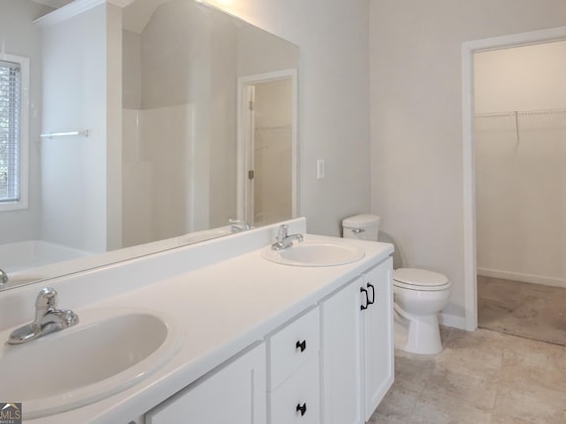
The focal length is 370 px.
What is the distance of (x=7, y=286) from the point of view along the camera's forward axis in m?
0.91

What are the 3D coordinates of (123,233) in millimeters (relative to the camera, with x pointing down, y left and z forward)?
(74, 535, 1219)

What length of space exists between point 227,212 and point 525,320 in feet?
8.44

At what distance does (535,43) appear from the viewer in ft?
8.11

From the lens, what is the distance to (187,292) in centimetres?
112

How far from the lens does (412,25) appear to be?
2.83m

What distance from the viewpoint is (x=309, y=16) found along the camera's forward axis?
7.28 feet

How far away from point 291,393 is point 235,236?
73cm

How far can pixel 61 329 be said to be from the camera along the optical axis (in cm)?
84

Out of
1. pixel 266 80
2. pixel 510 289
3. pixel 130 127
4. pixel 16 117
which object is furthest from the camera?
pixel 510 289

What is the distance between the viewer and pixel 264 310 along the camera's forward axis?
0.97 meters

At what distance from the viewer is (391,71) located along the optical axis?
9.63 feet

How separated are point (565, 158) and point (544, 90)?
686 millimetres

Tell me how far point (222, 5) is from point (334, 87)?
3.50 feet

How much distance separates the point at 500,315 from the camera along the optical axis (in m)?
2.96

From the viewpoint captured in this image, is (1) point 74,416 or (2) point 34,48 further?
(2) point 34,48

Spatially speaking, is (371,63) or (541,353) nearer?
(541,353)

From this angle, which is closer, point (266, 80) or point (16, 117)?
point (16, 117)

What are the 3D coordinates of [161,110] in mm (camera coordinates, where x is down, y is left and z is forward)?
(-370, 443, 1324)

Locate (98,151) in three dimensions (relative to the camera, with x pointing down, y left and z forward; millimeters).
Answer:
(-191, 579, 1138)

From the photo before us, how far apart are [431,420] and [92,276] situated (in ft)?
5.37

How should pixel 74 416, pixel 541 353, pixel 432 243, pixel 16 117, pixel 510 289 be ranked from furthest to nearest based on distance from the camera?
pixel 510 289
pixel 432 243
pixel 541 353
pixel 16 117
pixel 74 416

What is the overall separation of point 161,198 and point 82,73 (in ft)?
1.56
